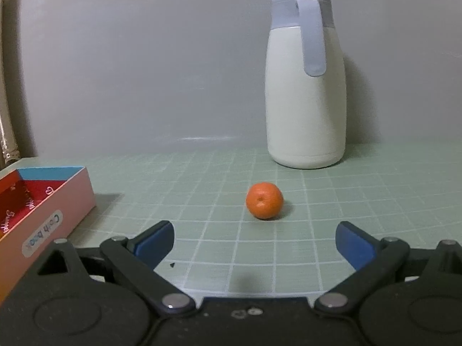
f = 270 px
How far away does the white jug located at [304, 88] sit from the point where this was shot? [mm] Approximately 337 mm.
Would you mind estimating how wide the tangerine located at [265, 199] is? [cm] Roughly 3.7 cm.
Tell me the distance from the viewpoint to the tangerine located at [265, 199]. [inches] Roughly 10.2 in from the viewpoint.
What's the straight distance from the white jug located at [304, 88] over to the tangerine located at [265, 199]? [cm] Around 16.4 cm, point to point.
